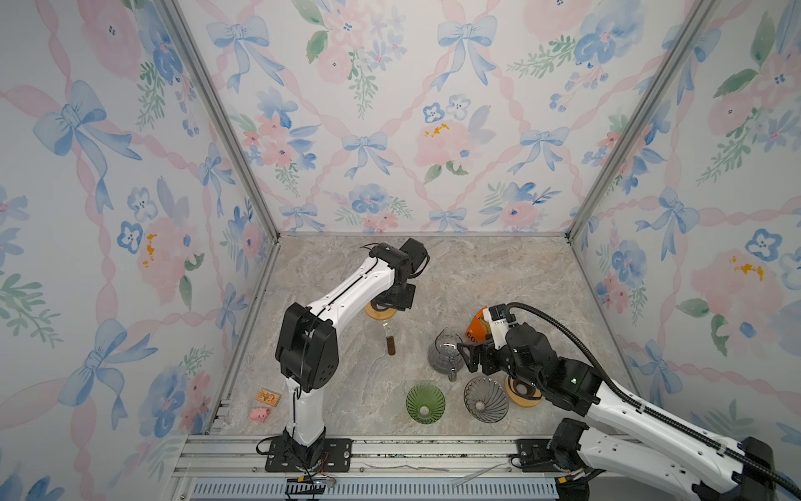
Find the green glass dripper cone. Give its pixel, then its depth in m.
(425, 403), 0.827 m
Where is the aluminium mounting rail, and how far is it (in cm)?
(467, 462), 75.4 cm
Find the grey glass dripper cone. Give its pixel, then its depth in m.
(484, 397), 0.820 m
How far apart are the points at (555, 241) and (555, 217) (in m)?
0.095
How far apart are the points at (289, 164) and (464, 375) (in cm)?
87.7
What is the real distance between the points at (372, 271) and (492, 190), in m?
0.721
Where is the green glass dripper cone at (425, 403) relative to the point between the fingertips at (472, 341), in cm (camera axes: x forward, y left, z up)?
5.3, 11.2, -17.9
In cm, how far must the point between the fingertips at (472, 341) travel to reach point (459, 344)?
5.4
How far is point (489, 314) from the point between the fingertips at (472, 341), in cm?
11.7
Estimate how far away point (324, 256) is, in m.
1.176
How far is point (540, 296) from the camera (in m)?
1.070
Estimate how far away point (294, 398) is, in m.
0.565
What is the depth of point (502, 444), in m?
0.786
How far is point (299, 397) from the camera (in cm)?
55.2
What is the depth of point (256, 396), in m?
0.839
